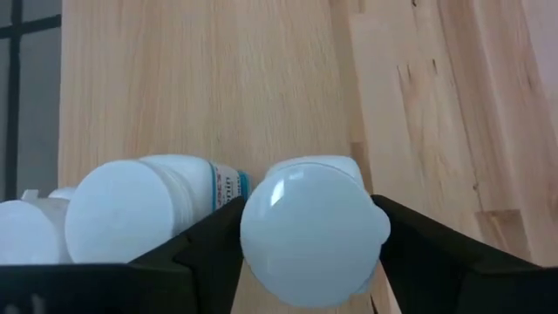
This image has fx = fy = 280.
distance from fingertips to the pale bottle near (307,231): 32 mm
